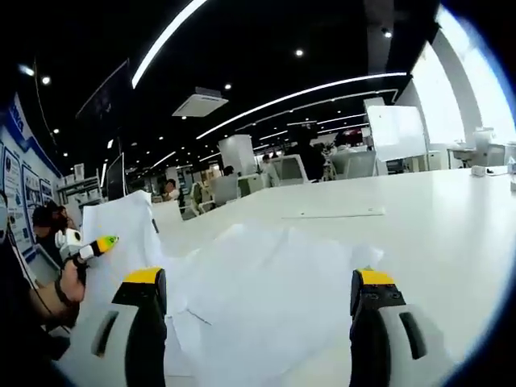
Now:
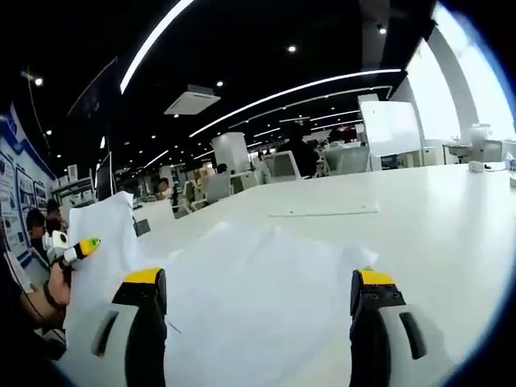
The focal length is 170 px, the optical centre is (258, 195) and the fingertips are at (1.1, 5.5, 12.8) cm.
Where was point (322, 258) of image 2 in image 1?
[335, 256]
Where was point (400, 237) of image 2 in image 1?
[404, 238]
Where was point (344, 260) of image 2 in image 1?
[354, 259]
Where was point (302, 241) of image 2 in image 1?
[315, 241]
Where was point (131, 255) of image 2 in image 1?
[153, 253]
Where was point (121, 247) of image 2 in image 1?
[142, 246]
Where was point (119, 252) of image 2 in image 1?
[140, 250]
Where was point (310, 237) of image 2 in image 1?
[322, 237]
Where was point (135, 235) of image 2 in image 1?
[155, 233]
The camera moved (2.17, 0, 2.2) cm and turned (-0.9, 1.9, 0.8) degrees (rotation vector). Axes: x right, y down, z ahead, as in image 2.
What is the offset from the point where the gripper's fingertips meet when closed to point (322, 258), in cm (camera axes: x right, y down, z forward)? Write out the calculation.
Match in image 1: (335, 256)
Lens distortion: too large to triangulate
Estimated depth ≈ 22.7 cm
Right of the camera ≈ 9.6 cm
Down from the camera ≈ 9.3 cm
Offset = (right, down, depth) − fingertips = (9.6, 9.3, 22.7) − (1.1, 5.5, 12.8) = (8.5, 3.8, 9.9) cm
Between the fingers? no
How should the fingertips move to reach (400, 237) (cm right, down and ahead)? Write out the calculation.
Match in image 1: (404, 238)
Lens distortion: too large to triangulate
Estimated depth ≈ 19.8 cm
Right of the camera ≈ 23.1 cm
Down from the camera ≈ 6.8 cm
Offset = (right, down, depth) − fingertips = (23.1, 6.8, 19.8) − (1.1, 5.5, 12.8) = (22.0, 1.3, 7.0) cm
Between the fingers? no
